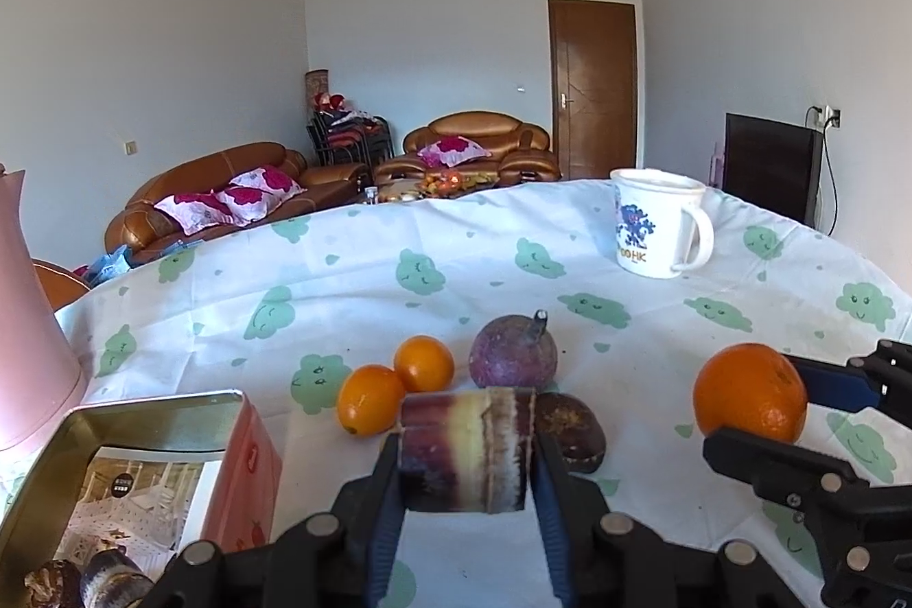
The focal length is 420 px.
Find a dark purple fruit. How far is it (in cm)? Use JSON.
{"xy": [514, 351], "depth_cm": 22.2}
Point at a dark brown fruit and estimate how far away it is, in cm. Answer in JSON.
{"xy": [563, 416], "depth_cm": 19.2}
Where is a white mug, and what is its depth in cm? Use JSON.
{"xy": [659, 215], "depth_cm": 35.1}
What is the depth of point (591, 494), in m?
0.088
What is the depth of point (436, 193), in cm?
201.0
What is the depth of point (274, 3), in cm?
283.2
